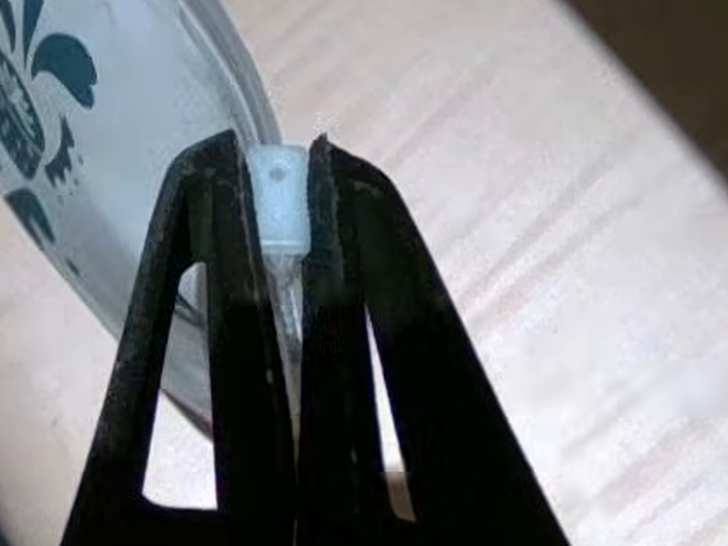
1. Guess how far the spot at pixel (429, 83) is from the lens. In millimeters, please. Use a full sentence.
Relative to the camera, the spot at pixel (429, 83) sits at a depth of 307 mm.
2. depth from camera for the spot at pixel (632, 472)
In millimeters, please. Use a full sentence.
Along the camera's viewing axis, the spot at pixel (632, 472) is 288 mm out.
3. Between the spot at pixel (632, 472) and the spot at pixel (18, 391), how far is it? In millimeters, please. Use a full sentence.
The segment joining the spot at pixel (18, 391) and the spot at pixel (632, 472) has a length of 156 mm.
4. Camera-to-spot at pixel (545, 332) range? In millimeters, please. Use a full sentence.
Along the camera's viewing axis, the spot at pixel (545, 332) is 295 mm out.
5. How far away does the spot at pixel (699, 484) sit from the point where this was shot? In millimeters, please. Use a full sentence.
The distance between the lens and the spot at pixel (699, 484) is 289 mm.
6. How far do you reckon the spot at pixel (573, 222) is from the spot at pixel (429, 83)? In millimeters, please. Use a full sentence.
The distance from the spot at pixel (573, 222) to the spot at pixel (429, 83) is 53 mm.
